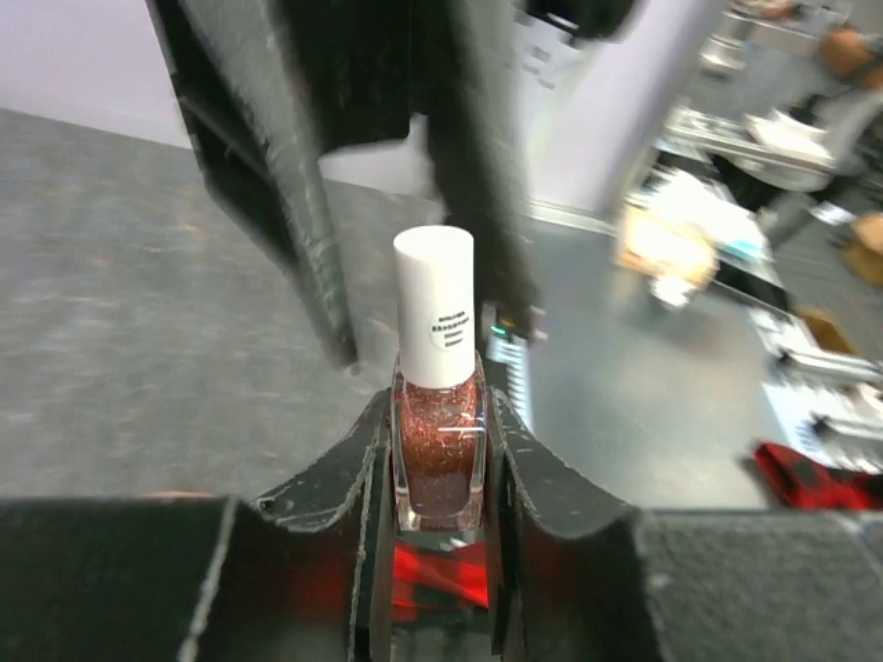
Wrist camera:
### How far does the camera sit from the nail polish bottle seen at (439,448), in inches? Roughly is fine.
4 inches from the camera.

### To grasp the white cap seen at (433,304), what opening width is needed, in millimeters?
Best guess: 15 millimeters.

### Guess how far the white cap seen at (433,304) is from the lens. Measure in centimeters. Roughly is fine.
It's about 10 centimeters away.

